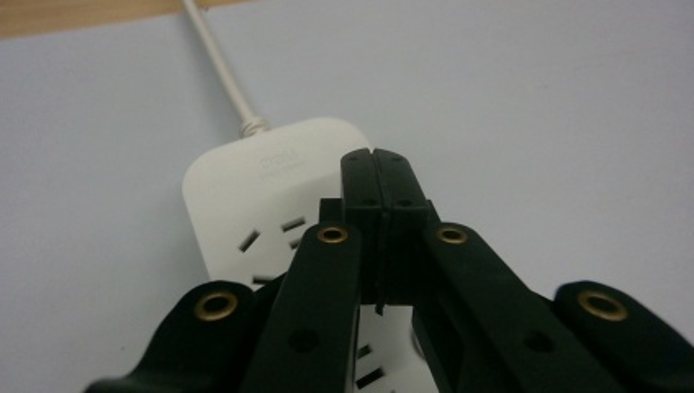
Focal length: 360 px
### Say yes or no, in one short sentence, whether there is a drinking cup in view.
No, there is no drinking cup in view.

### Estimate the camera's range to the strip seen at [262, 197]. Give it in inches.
4.6 in or so.

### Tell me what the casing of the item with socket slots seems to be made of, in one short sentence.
It seems to be made of plastic.

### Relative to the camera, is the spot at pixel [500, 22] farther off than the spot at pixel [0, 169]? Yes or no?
yes

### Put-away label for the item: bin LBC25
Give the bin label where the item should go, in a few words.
Bin LBC25

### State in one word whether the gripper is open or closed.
Closed

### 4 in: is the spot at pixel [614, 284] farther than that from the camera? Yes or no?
yes

